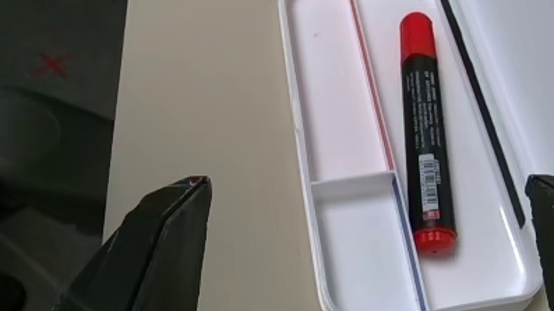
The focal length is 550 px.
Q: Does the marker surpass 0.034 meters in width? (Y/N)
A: N
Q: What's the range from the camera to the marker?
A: About 0.218 meters from the camera.
